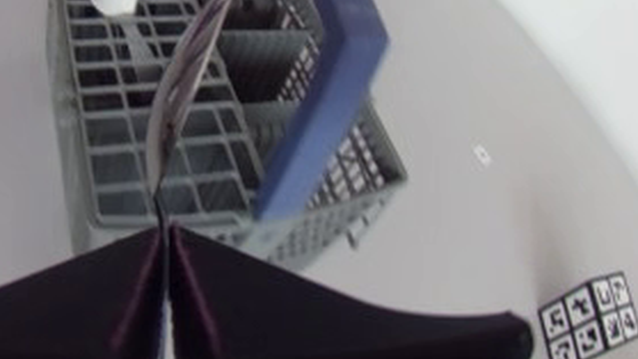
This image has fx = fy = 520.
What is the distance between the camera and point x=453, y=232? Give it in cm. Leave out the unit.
41.6
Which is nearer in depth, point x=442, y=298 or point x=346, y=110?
point x=346, y=110
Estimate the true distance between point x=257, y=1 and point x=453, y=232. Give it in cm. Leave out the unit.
23.9
